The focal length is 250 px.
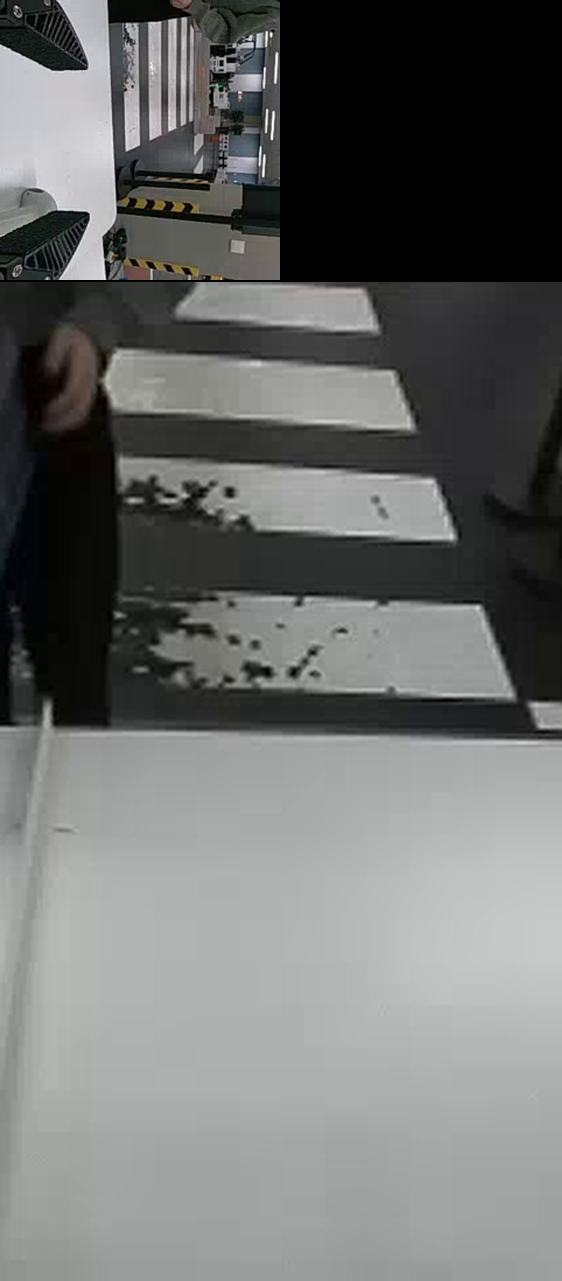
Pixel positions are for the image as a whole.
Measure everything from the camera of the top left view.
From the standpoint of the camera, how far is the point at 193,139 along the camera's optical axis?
6.680 meters

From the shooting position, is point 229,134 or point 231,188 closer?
point 231,188

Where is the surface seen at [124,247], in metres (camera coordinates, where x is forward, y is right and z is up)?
(2.586, -0.147, -1.079)

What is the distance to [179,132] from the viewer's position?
5.011 meters

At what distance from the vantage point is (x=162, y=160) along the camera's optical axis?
13.208ft

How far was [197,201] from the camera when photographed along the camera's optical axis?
256.0 centimetres

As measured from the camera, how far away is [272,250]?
2118 mm

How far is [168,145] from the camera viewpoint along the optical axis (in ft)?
14.074

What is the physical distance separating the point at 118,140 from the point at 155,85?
130.2cm

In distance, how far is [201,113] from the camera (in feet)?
22.974

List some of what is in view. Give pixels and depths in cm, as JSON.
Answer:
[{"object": "scanner", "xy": [18, 216], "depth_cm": 40.0}]

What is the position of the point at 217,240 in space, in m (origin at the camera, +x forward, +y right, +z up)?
(2.304, 0.731, -0.954)

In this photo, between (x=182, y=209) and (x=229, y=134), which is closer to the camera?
(x=182, y=209)

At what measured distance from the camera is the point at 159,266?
253.2 centimetres

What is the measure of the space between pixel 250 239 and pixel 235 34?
1853 millimetres

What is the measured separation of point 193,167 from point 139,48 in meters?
4.608

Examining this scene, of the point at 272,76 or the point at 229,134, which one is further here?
the point at 229,134

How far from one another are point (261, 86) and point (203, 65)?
6.598 metres
